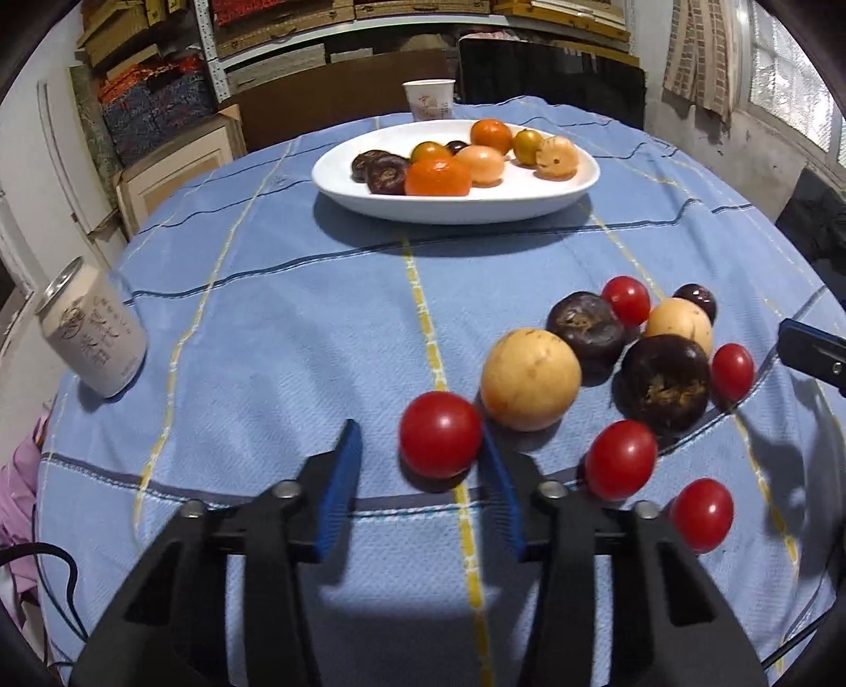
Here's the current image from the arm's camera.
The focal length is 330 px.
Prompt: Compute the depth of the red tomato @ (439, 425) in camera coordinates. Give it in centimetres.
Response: 10.5 cm

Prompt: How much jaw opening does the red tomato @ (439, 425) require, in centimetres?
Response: 2.9 cm

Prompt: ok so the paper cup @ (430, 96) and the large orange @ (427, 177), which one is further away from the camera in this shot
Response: The paper cup

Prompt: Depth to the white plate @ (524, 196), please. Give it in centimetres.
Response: 17.2 cm

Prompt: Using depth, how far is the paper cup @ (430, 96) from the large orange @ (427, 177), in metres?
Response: 0.281 m

